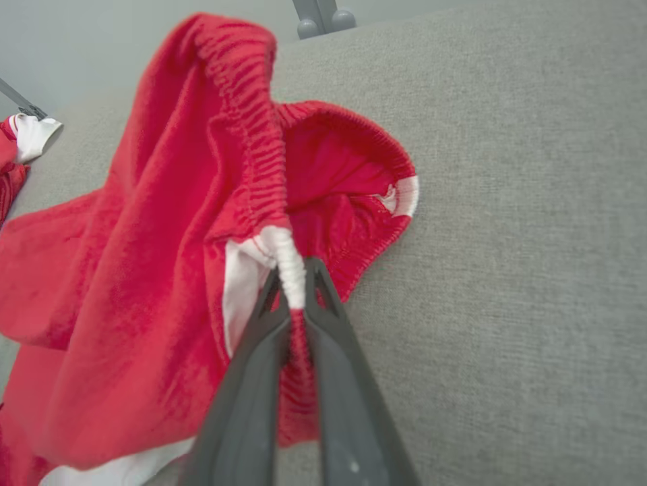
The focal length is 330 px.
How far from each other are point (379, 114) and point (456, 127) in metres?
0.050

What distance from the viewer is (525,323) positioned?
145 mm

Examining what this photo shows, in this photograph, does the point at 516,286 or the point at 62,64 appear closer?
the point at 516,286

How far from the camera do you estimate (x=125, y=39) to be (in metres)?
0.684

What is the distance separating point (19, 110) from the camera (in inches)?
36.29

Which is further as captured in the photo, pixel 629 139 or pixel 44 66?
pixel 44 66

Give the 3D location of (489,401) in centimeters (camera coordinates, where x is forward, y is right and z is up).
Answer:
(13.7, 6.5, -6.2)

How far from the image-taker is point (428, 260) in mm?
168

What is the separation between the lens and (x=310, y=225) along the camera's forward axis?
16.3cm

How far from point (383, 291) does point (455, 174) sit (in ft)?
0.248

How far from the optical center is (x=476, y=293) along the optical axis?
0.511 ft

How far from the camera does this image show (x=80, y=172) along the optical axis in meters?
0.327

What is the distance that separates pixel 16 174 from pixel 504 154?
0.504 meters

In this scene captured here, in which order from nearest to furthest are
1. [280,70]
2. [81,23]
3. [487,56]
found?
[487,56] → [280,70] → [81,23]

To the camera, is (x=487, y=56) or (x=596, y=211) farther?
(x=487, y=56)

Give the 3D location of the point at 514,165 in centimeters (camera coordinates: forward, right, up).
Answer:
(17.9, 9.7, 4.0)

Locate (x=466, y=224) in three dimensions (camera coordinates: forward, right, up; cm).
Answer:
(17.2, 7.0, 0.9)

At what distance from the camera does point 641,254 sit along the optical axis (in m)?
0.144

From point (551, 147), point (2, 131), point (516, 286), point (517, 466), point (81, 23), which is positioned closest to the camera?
point (517, 466)

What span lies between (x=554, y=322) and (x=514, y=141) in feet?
0.316

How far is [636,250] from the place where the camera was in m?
0.146

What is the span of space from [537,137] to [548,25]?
0.104 m

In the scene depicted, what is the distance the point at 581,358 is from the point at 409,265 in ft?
0.240
